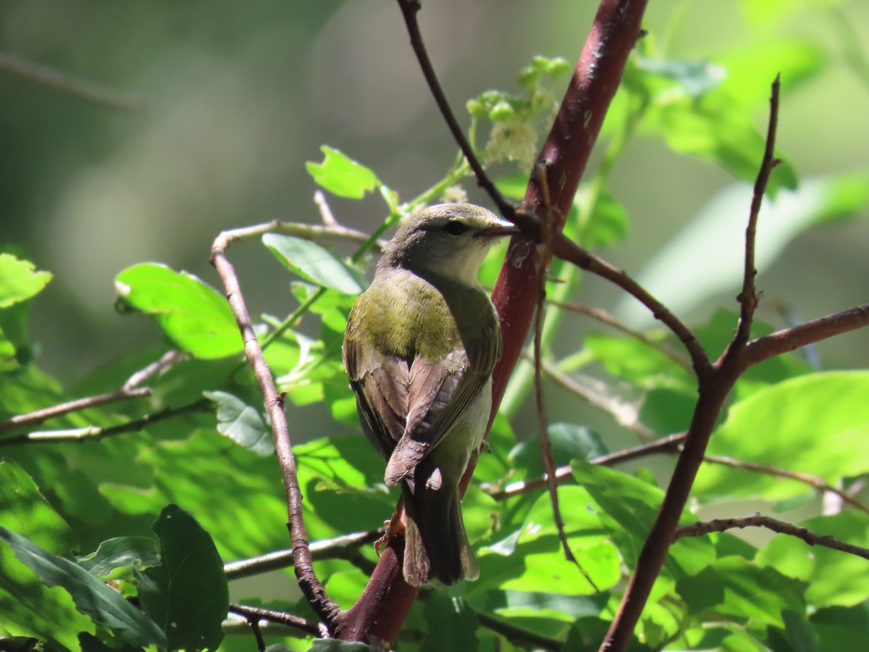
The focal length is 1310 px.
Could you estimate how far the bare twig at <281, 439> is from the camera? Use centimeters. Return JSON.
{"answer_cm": 33.9}
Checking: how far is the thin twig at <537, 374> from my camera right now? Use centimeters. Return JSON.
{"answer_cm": 30.3}
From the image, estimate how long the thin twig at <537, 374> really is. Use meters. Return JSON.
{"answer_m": 0.102}
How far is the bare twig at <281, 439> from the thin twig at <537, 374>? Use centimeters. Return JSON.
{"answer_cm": 7.5}
